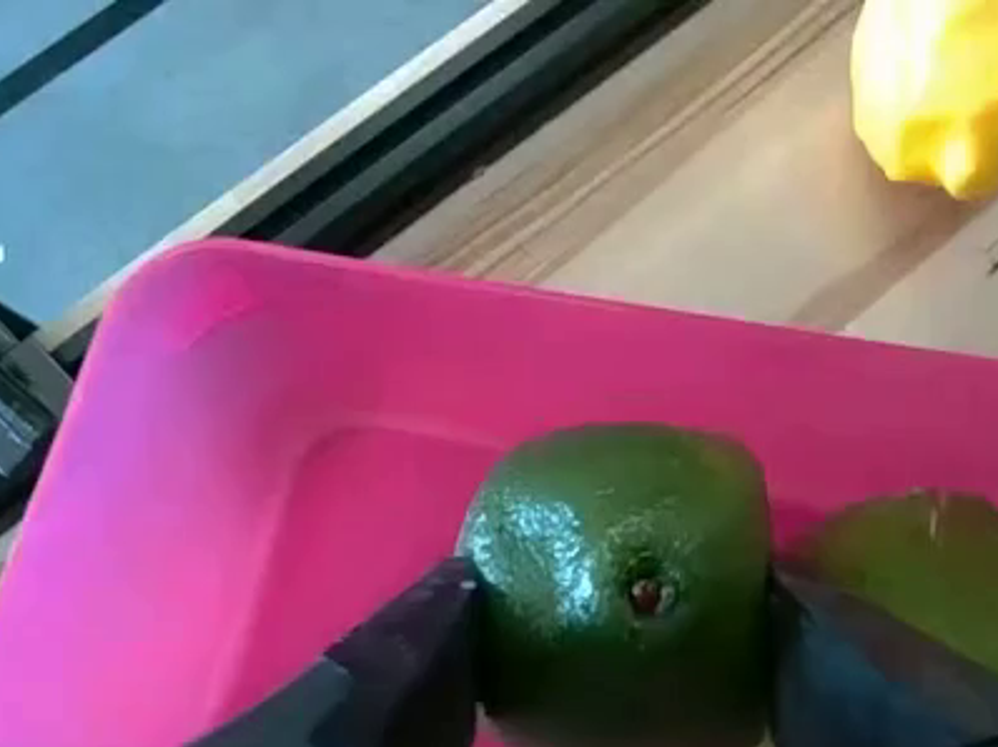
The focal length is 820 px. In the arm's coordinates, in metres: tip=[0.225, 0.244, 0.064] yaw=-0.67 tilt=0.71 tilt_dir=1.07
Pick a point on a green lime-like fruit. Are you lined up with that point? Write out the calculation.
Green lime-like fruit: at (618, 590)
Where the gripper would land if lowered vertically: (624, 599)
Error right in the image: about 0.000 m
Error up in the image: about -0.002 m
Image right, in the arm's axes = (cos(yaw), sin(yaw)) = (cos(-0.67), sin(-0.67)) = (0.784, -0.621)
Image up, in the arm's axes = (-sin(yaw), cos(yaw)) = (0.621, 0.784)
Move = error right * image right + error up * image up = 0.000 * (0.784, -0.621) + (-0.002) * (0.621, 0.784) = (-0.001, -0.002) m
Goal = tip + move = (0.225, 0.244) + (-0.001, -0.002) = (0.224, 0.242) m
Distance to move = sqrt((-0.001)^2 + (-0.002)^2) = 0.002 m
Lined up (within 0.02 m)? 0.002 < 0.02, so yes
